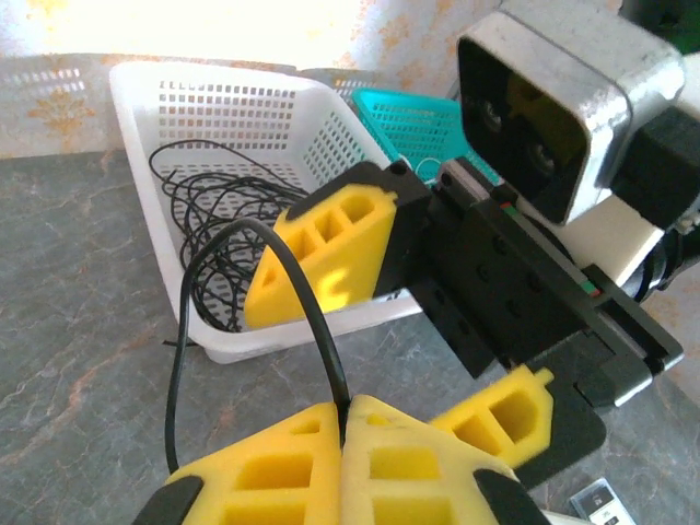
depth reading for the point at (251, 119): 54 cm
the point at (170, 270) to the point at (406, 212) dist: 21 cm
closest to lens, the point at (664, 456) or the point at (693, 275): The point at (664, 456)
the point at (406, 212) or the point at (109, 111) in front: The point at (406, 212)
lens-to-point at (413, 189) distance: 15 cm
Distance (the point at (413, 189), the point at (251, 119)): 44 cm
